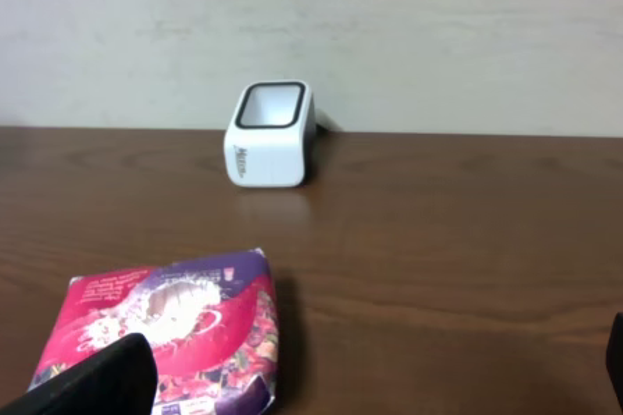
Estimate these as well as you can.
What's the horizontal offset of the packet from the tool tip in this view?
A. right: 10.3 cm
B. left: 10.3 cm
B
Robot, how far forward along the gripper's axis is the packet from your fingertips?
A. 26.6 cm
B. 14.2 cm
B
